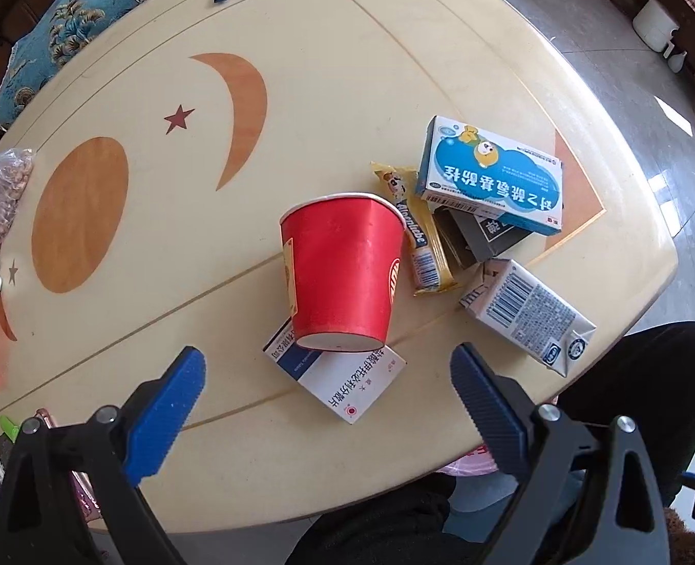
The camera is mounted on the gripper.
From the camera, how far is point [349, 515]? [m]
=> 0.347 meters
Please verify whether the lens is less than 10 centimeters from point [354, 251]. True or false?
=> False
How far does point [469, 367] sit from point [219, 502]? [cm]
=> 27.1 centimeters
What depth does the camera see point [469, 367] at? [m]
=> 0.101 meters
